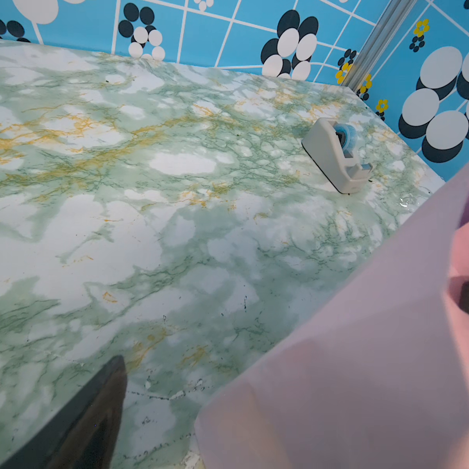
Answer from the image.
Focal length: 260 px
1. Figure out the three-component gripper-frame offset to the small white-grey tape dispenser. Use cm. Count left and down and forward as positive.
(-16.0, -0.4, +34.3)
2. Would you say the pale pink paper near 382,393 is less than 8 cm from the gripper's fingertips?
Yes
